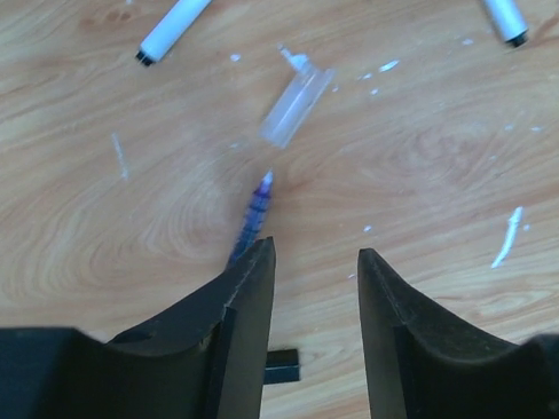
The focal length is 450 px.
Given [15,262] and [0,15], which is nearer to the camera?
[0,15]

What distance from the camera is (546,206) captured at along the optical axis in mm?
215

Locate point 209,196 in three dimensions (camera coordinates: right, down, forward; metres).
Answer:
(-0.033, -0.006, 0.219)

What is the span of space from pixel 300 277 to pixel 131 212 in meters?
0.089

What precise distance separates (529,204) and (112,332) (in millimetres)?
223

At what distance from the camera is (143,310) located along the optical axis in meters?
0.235

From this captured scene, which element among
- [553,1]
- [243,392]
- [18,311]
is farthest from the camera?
[18,311]

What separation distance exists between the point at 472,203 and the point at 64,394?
0.696ft

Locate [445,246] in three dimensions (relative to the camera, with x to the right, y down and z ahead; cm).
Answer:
(8.4, 1.9, 22.2)

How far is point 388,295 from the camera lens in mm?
96

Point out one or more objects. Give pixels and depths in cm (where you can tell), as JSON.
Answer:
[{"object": "clear cap", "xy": [296, 107]}, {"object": "purple pen", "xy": [250, 218], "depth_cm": 21.7}]

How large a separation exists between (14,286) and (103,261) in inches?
1.86

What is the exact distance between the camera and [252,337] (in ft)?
0.350

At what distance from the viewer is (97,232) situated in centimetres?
22.5

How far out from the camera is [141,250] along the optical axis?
0.744ft

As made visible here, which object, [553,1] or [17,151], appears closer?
[553,1]

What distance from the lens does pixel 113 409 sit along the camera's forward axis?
4.6 centimetres

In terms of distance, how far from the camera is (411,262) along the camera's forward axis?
22.5 cm
